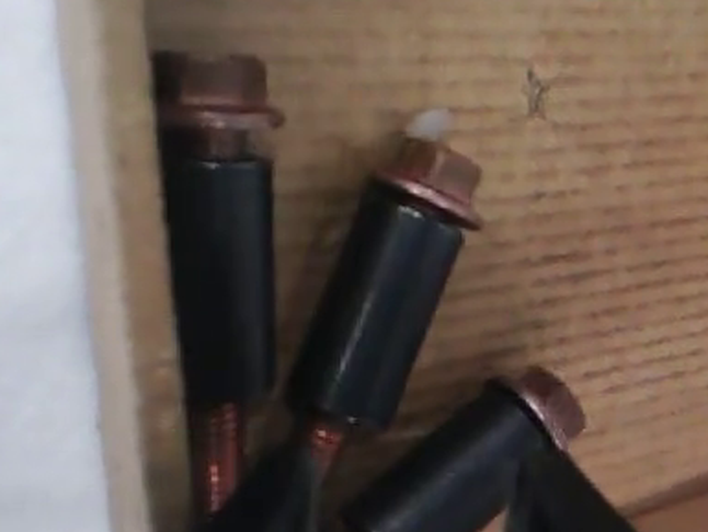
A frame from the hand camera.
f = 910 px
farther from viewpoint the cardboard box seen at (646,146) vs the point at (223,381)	the cardboard box seen at (646,146)
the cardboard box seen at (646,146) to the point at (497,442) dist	0.07 m
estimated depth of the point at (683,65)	0.18 m
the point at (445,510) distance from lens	0.16 m
